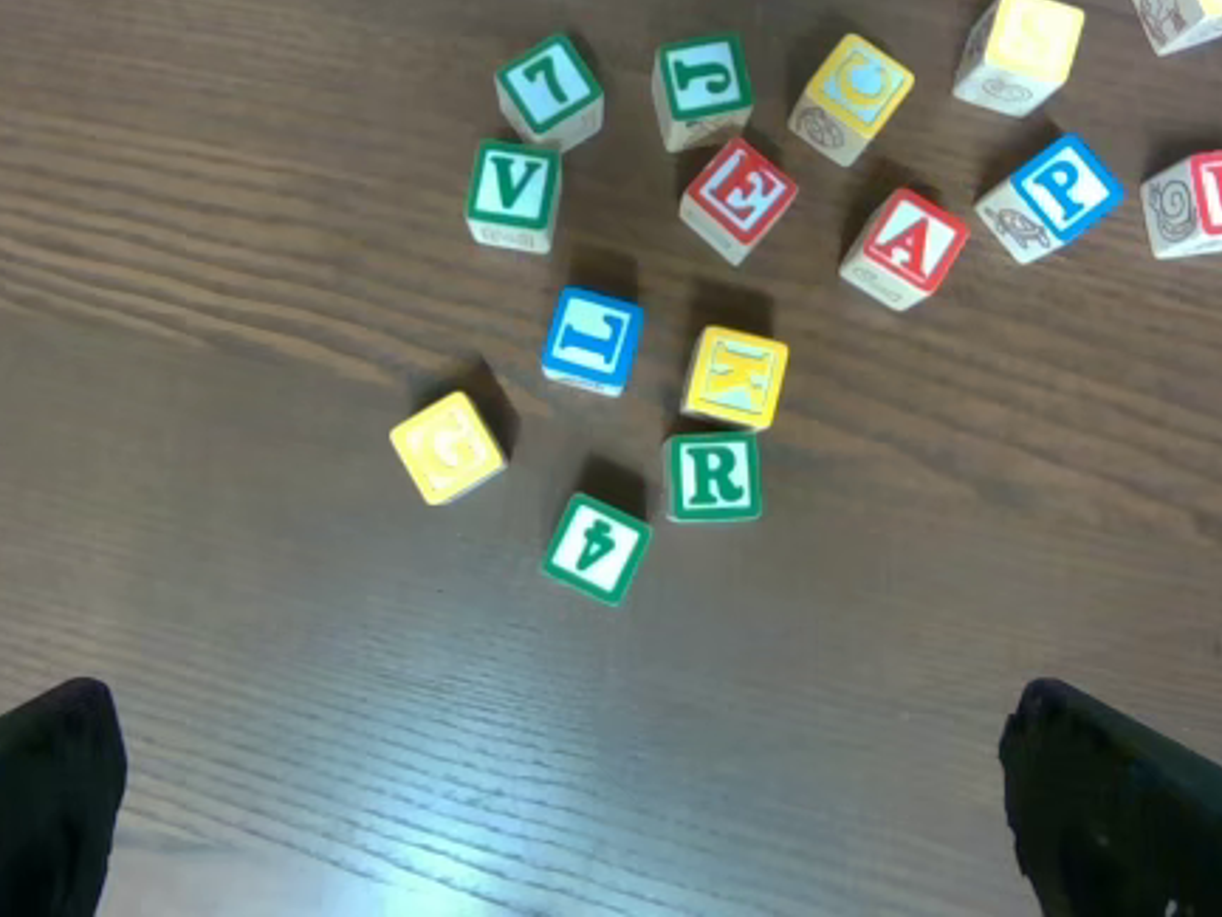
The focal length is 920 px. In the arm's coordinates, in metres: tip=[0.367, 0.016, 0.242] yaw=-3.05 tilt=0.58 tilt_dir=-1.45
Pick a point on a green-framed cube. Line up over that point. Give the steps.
Green-framed cube: at (594, 560)
Going straight down, the gripper lands at: (559, 583)
Gap right in the picture ≈ 0.012 m
Gap up in the picture ≈ 0.010 m
Picture right, in the arm's axes = (cos(yaw), sin(yaw)) = (cos(-3.05), sin(-3.05)) = (-0.996, -0.091)
Picture up, in the arm's axes = (-sin(yaw), cos(yaw)) = (0.091, -0.996)
Move = gap right * picture right + gap up * picture up = 0.012 * (-0.996, -0.091) + 0.010 * (0.091, -0.996) = (-0.011, -0.011) m
New position = tip + move = (0.367, 0.016) + (-0.011, -0.011) = (0.356, 0.005) m
Length of the move = sqrt((-0.011)^2 + (-0.011)^2) = 0.016 m
Already lined up (within 0.02 m)? 0.016 < 0.02, so yes
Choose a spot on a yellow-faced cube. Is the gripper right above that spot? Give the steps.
Yellow-faced cube: at (450, 452)
Going straight down, the gripper lands at: (559, 583)
Gap right in the picture ≈ -0.038 m
Gap up in the picture ≈ 0.047 m
Picture right, in the arm's axes = (cos(yaw), sin(yaw)) = (cos(-3.05), sin(-3.05)) = (-0.996, -0.091)
Picture up, in the arm's axes = (-sin(yaw), cos(yaw)) = (0.091, -0.996)
Move = gap right * picture right + gap up * picture up = -0.038 * (-0.996, -0.091) + 0.047 * (0.091, -0.996) = (0.042, -0.043) m
New position = tip + move = (0.367, 0.016) + (0.042, -0.043) = (0.409, -0.027) m
Length of the move = sqrt(0.042^2 + (-0.043)^2) = 0.060 m
Lined up (within 0.02 m)? 0.060 >= 0.02, so no
